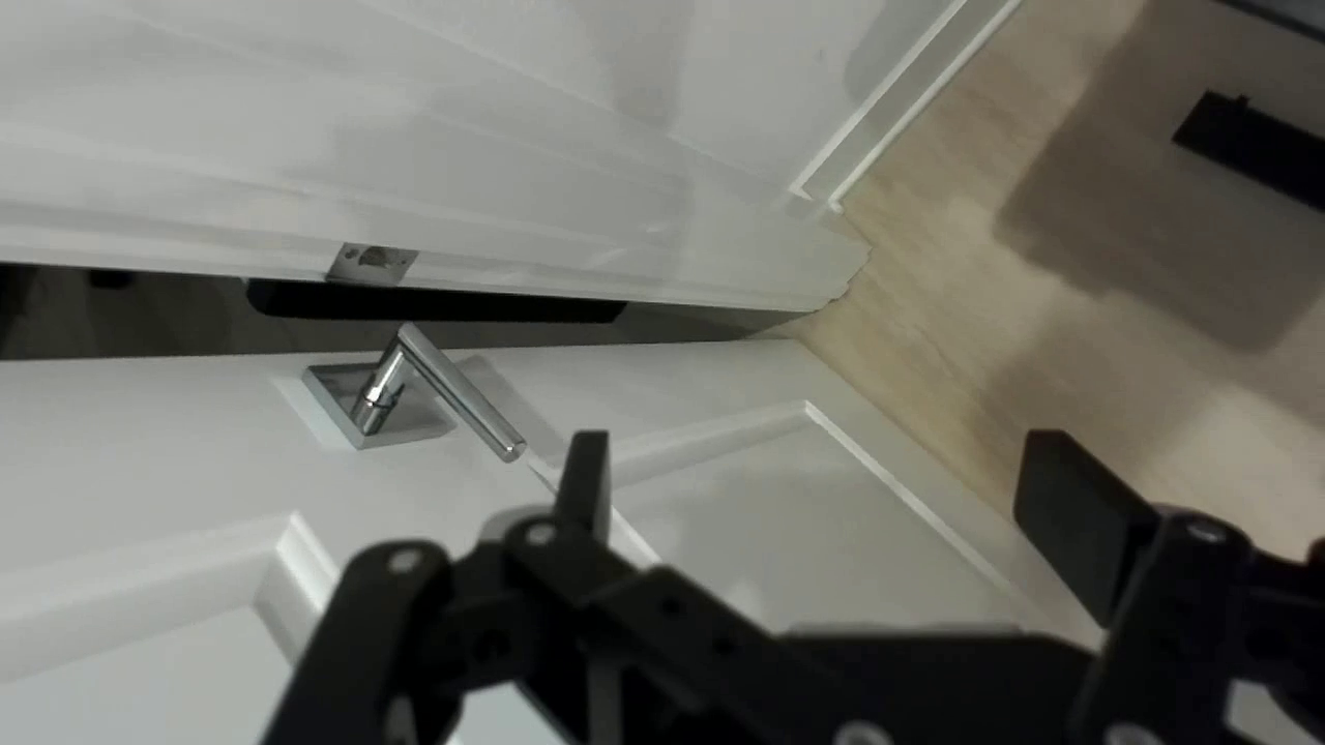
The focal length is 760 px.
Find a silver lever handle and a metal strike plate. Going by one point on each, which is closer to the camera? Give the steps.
Silver lever handle: at (411, 353), depth ≈ 44.6 cm
Metal strike plate: at (370, 265), depth ≈ 50.6 cm
Compare the depths: 44.6 < 50.6
Closer to the camera: silver lever handle
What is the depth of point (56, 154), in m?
0.332
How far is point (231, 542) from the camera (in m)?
0.377
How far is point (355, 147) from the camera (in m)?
0.425
